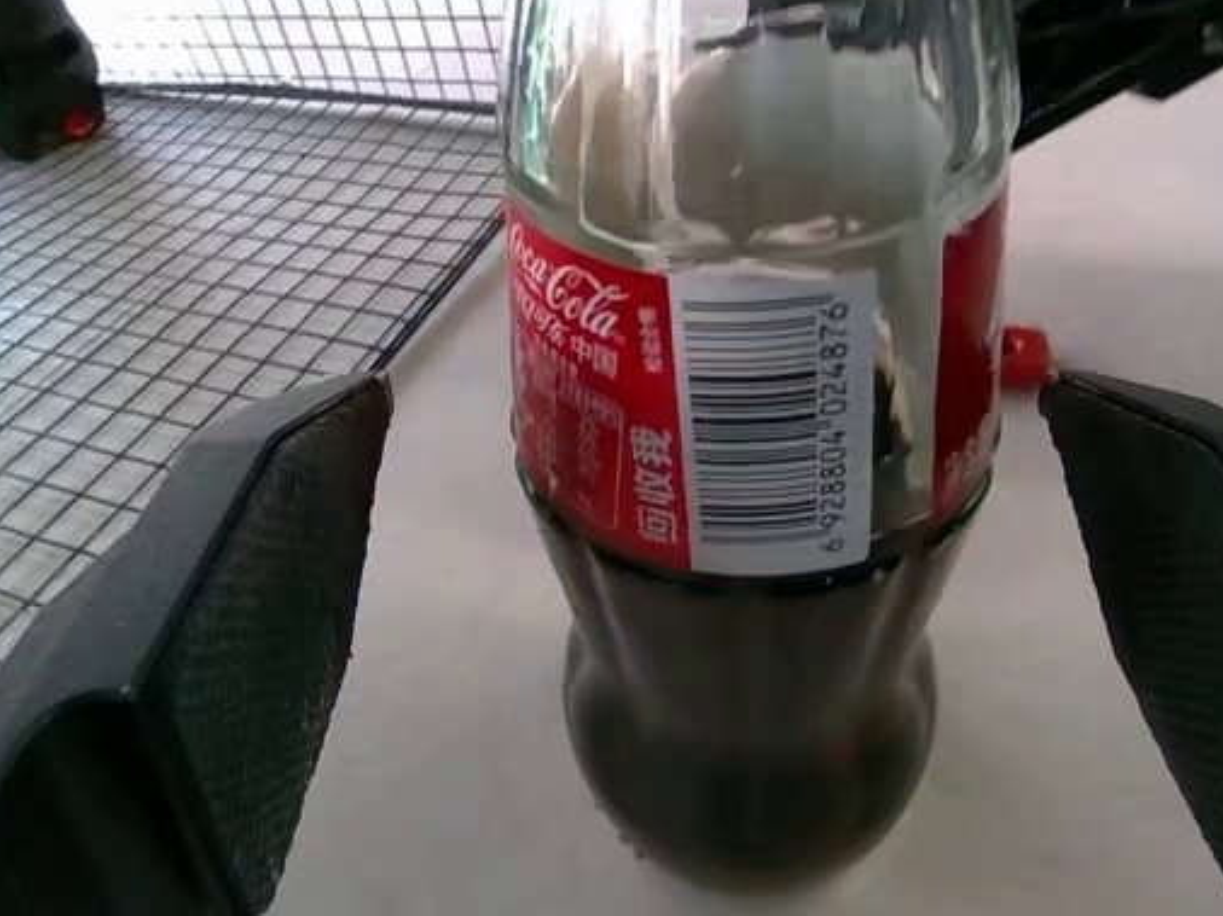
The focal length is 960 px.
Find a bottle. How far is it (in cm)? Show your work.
Pixel: (764, 467)
Endpoints: (511, 322), (999, 322)
Size in pixels = 999 - 511 = 488 px
True size ~ 4.5 cm
Depth = focal length * true size / size in pixels = 960 * 4.5 / 488 = 8.9 cm
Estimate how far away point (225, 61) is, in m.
0.408
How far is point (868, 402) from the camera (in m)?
0.080
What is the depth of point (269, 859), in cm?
6.8
